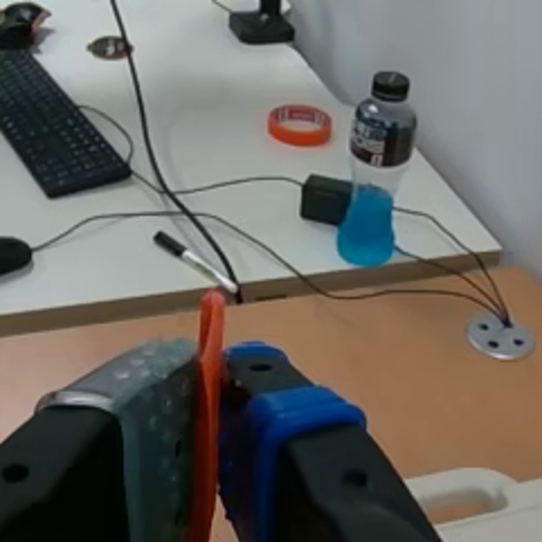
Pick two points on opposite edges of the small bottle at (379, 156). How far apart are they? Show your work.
Actual size: about 22.3 cm
Edges: (359, 263), (395, 73)
Apparent size = sqrt((395 - 359)^2 + (263 - 73)^2) = 193 px
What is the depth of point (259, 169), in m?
1.17
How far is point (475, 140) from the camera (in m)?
1.13
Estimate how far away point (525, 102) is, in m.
1.02
